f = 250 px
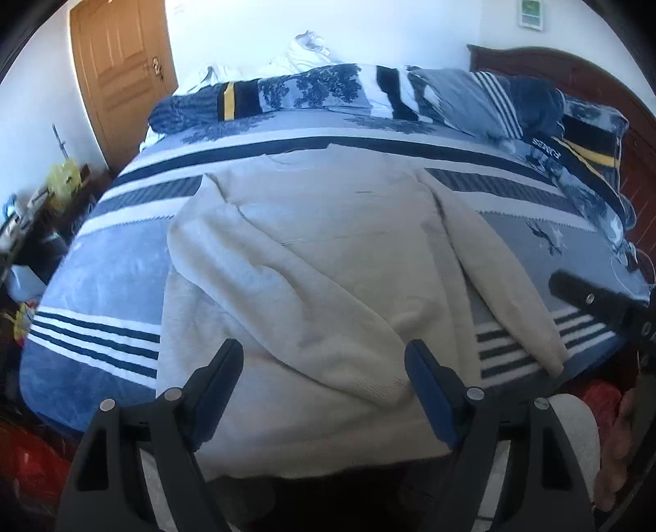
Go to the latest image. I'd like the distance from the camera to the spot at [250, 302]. approx. 29.0 cm
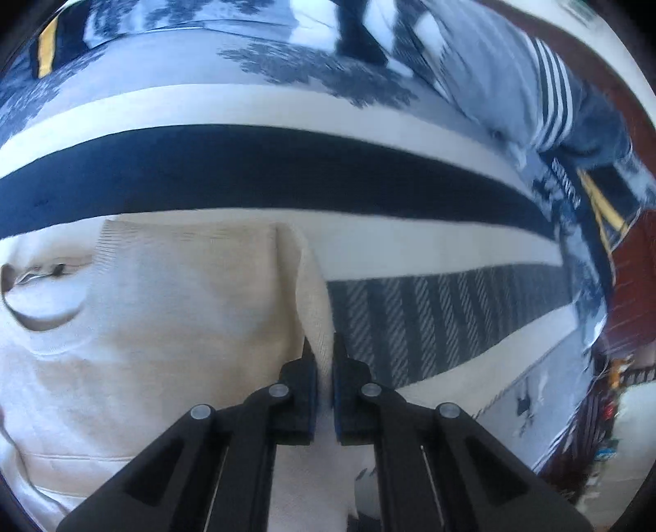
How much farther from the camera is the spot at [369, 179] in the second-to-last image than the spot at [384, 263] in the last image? 21.8 cm
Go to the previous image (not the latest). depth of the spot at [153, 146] approx. 76.8 cm
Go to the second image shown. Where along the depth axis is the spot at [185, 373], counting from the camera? approx. 14.0 cm
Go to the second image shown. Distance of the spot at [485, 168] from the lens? approx. 36.9 cm
